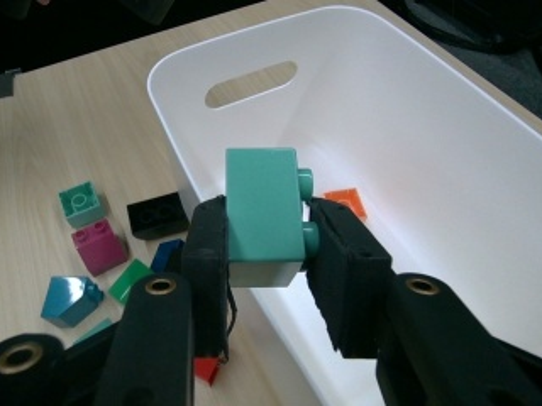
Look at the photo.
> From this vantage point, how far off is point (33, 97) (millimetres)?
About 415 mm
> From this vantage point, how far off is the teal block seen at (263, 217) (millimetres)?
About 96 mm
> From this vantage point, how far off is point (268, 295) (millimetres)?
About 303 mm
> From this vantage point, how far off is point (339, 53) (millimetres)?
About 305 mm
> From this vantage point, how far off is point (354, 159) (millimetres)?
About 360 mm
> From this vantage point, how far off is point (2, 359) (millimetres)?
About 52 mm
